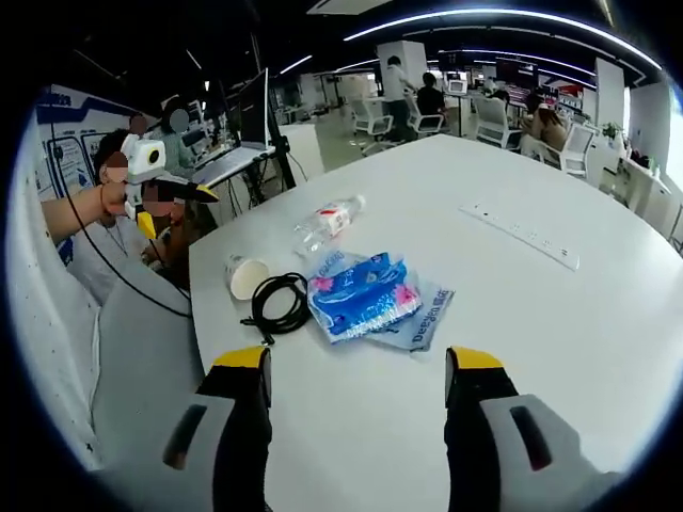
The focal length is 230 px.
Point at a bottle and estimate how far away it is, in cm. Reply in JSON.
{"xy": [321, 226], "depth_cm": 40.3}
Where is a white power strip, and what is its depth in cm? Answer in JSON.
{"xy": [508, 226], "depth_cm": 38.0}
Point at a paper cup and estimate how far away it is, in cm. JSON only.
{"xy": [245, 272], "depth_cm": 33.0}
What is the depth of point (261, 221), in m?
0.555
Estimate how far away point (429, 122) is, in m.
2.519
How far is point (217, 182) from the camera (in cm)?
49.9
